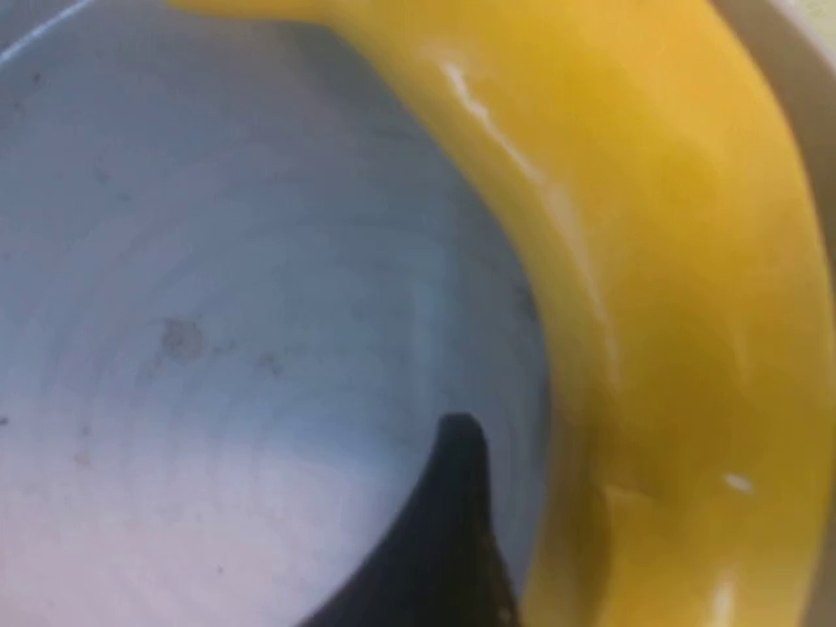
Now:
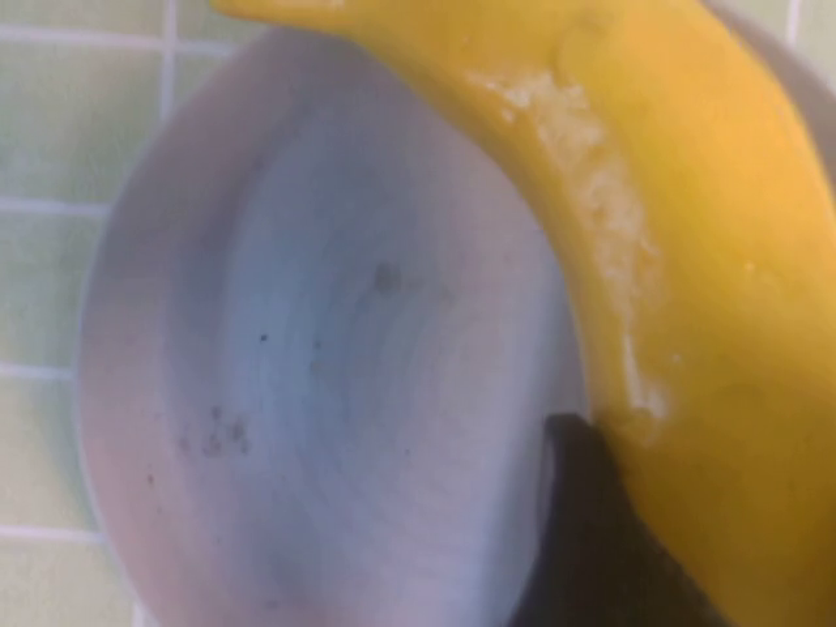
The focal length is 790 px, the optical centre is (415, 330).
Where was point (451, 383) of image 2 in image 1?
[282, 482]
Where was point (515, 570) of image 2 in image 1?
out of view
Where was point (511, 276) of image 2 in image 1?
[366, 336]
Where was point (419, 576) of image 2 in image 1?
out of view
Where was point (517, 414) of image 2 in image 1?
[376, 521]
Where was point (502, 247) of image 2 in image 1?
[352, 295]
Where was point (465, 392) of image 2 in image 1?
[302, 493]
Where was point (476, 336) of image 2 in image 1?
[316, 418]
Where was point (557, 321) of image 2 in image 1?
[431, 398]
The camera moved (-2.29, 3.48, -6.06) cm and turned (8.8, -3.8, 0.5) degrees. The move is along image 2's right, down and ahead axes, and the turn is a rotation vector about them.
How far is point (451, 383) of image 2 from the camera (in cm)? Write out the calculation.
Match in image 1: (282, 482)
Lens distortion: small
Without the rotation = (282, 482) rotated by (-8.8, 3.8, -0.5) degrees = (333, 612)
Shift in y = 612 - 383 = 229 px
Pixels from centre = 612 - 330 = 282 px
Depth = (focal length * move down - pixels from centre * move ahead) / shift = (790 * 3.48 - 282 * (-6.06)) / 229 = (2749.2 - (-1708.92)) / 229 = 4458.12 / 229 = 19.5 cm
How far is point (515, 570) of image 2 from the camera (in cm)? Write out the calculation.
Match in image 1: out of view, so can't triangulate
Depth ≈ 20.0 cm
